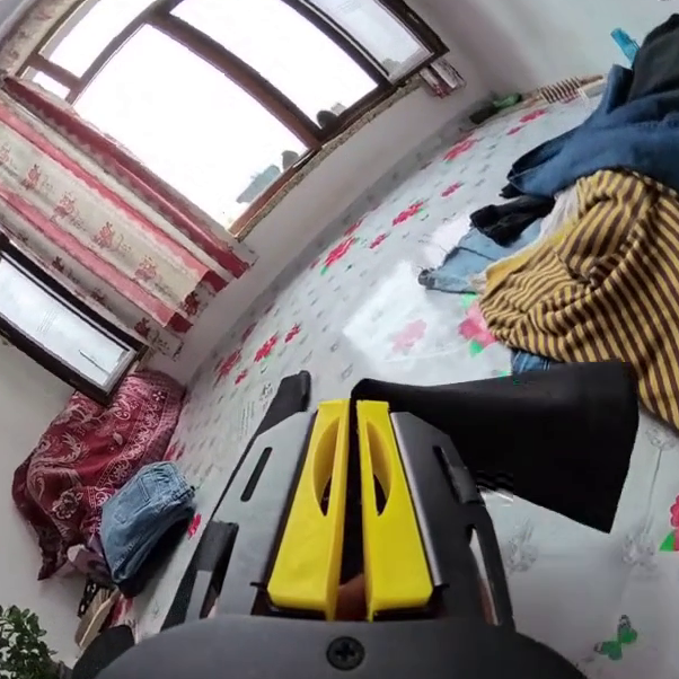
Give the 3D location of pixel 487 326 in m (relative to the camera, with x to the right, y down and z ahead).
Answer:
(0.254, -0.030, 0.520)

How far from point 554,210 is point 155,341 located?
2.074 meters

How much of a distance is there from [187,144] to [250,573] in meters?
2.353

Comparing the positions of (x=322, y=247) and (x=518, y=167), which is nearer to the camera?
(x=518, y=167)

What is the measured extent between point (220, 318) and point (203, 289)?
0.735 ft

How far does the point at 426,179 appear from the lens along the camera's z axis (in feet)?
4.709

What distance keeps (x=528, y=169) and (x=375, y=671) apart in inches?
31.37

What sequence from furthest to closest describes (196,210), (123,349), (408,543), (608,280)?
(123,349), (196,210), (608,280), (408,543)

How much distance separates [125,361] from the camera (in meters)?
1.963

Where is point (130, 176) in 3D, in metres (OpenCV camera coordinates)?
(-1.132, -0.967, 1.466)

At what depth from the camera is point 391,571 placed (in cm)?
5.4

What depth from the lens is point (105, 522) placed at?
0.803 meters

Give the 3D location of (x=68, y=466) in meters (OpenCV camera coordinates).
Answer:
(-1.392, 0.561, 1.171)

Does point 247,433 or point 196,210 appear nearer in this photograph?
point 247,433

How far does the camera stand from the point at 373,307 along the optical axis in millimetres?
896

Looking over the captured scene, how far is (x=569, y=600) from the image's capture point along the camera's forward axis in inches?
7.27

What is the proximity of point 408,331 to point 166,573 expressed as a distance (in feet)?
3.307

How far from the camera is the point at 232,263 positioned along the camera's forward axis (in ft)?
5.845

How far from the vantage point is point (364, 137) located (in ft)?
5.581

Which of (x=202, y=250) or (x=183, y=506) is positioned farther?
(x=202, y=250)

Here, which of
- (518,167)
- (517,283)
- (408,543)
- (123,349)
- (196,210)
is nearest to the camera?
(408,543)

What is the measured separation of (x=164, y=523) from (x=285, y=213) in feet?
5.456

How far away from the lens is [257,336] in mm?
1584
